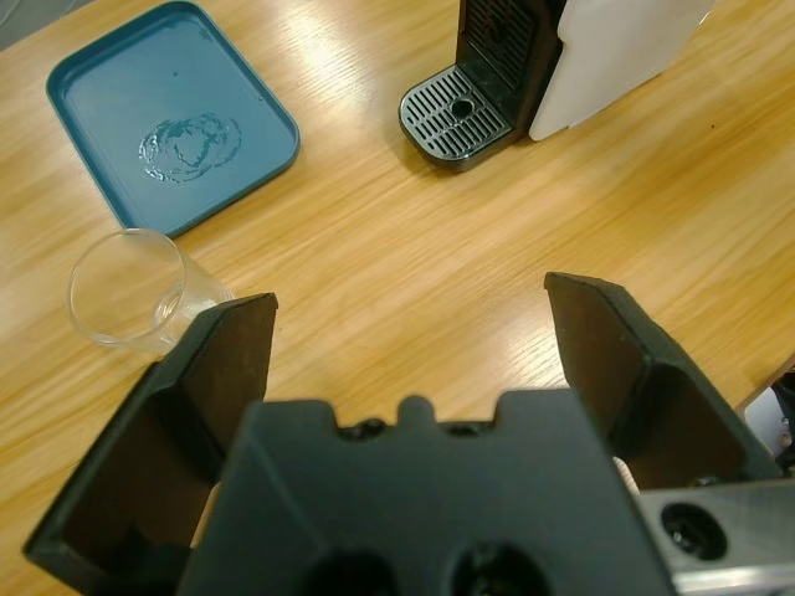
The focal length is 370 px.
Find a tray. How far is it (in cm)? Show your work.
Position in the image: (175, 127)
Edges: (87, 166), (251, 68)
Apparent size = sqrt((251 - 87)**2 + (166 - 68)**2) = 191 px
Actual size ~ 17.2 cm
Depth = focal length * actual size / apparent size = 370 * 17.2 / 191 = 33.3 cm
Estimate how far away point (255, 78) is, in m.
0.341
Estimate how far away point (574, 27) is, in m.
0.223
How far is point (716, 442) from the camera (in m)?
0.065
